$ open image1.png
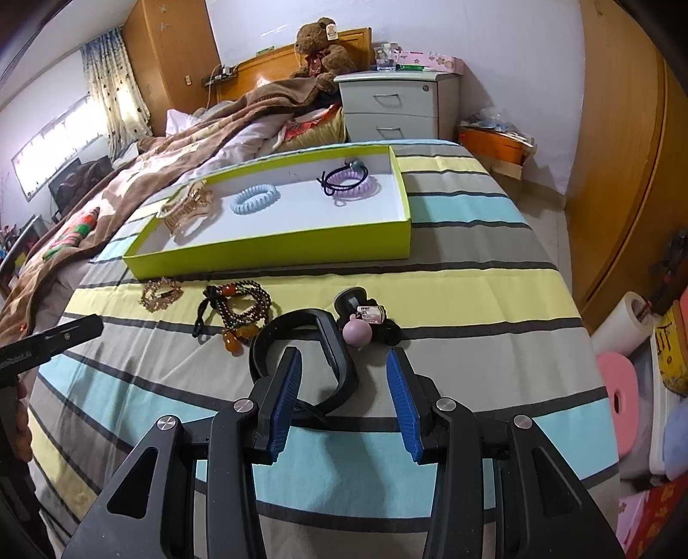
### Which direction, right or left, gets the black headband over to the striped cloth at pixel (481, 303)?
Right

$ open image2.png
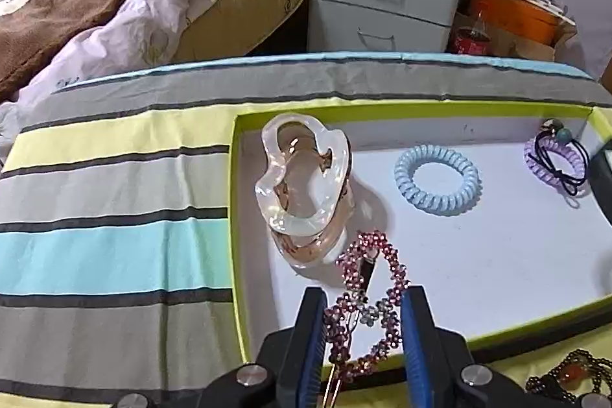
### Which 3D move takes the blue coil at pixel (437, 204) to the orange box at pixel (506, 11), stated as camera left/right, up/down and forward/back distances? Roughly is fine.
Right: 39 centimeters, up: 56 centimeters, forward: 83 centimeters

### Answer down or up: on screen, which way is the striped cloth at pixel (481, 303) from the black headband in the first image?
Up

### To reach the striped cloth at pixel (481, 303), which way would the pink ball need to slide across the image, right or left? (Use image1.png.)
Right

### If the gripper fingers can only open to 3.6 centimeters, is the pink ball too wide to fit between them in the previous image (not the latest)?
No

